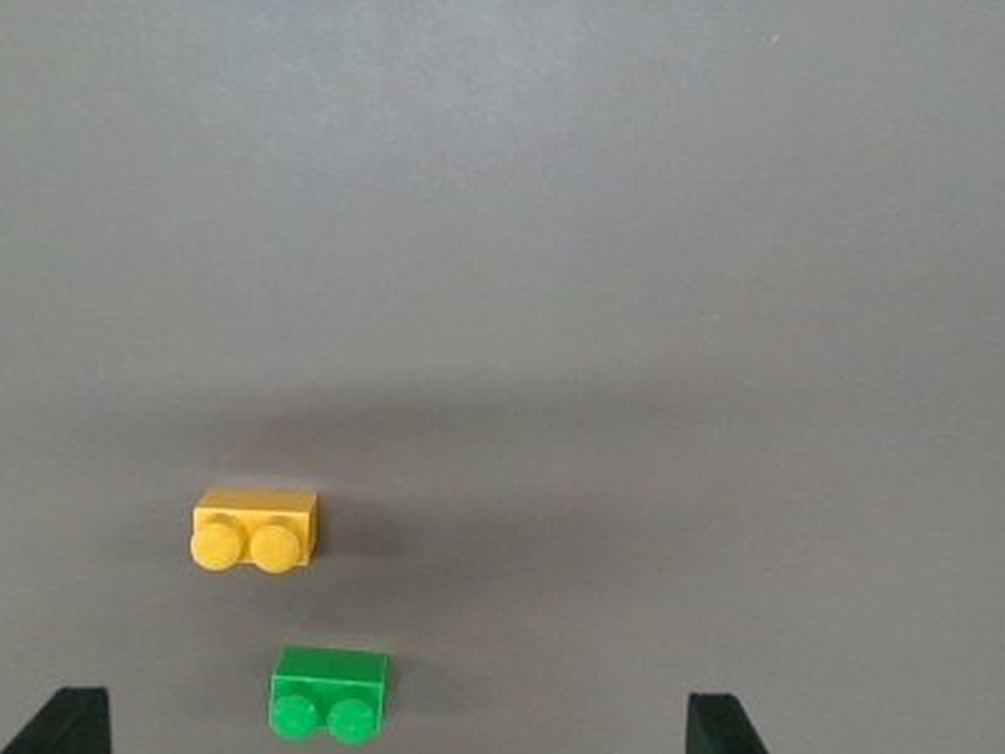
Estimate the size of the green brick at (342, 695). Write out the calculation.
Physical size ≈ 6.1 cm
Edges: (273, 690), (383, 699)
Size in the image = √((383 − 273)² + (699 − 690)²) = 110 px
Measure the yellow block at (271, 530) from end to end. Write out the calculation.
Physical size ≈ 6.5 cm
Edges: (192, 527), (315, 533)
Size in the image = √((315 − 192)² + (533 − 527)²) = 123 px
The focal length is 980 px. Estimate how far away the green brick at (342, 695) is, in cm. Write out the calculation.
Distance from the camera = focal length × physical size / size in the image = 980 × 6.1 / 110 = 54.3 cm
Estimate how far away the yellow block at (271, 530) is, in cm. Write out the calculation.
Distance from the camera = focal length × physical size / size in the image = 980 × 6.5 / 123 = 51.8 cm
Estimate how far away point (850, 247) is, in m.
0.556
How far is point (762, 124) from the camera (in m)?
0.543
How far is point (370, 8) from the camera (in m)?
0.526
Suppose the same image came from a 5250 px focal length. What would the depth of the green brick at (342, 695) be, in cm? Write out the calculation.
Distance from the camera = focal length × physical size / size in the image = 5250 × 6.1 / 110 = 291.1 cm
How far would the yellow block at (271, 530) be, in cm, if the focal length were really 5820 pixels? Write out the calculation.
Distance from the camera = focal length × physical size / size in the image = 5820 × 6.5 / 123 = 307.6 cm
